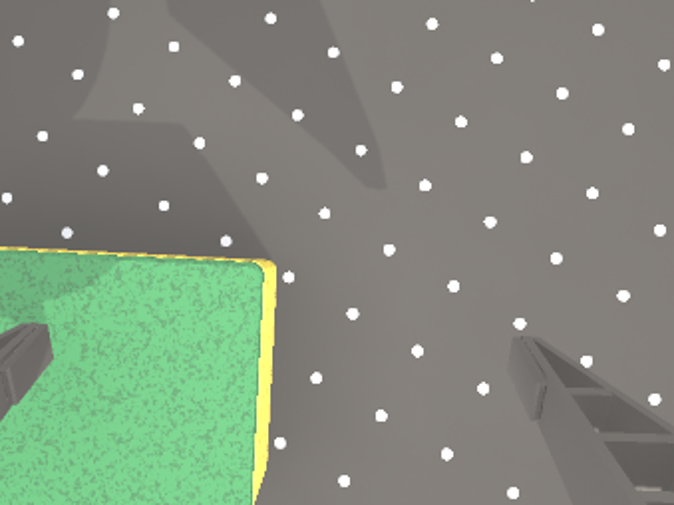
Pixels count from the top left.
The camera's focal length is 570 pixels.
Q1. Sideways adjustment for the sponge @ (110,384)?
A) left 4 cm B) right 4 cm
A1. A

Q2. So if I just push forward from here, do I pass within 5 cm of the surface at (285,394)?
A) No B) Yes
A2. B

Q3. In gripper-forward terms, how far away is the surface at (285,394) from the tips (cm)? No need to be exact.
A3. 3 cm

Q4. i need the depth for the sponge @ (110,384)
A) 41 cm B) 13 cm C) 23 cm D) 7 cm
A4. B

